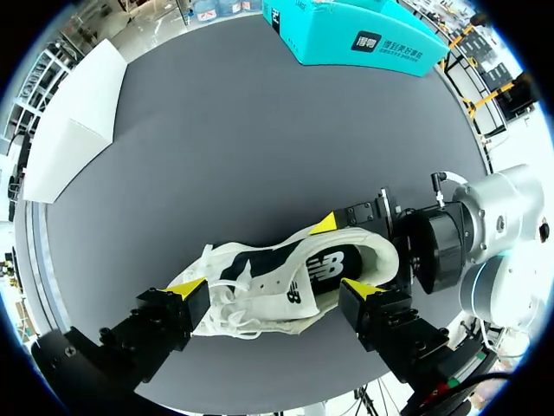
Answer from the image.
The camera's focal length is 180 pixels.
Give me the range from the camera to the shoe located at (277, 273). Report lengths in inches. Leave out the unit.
6.1
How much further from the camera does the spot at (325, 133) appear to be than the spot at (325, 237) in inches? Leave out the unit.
3.2
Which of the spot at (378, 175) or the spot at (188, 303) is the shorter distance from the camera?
spot at (188, 303)
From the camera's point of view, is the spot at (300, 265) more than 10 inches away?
No
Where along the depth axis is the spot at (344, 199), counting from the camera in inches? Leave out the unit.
9.9
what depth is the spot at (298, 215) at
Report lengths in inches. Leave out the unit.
9.8
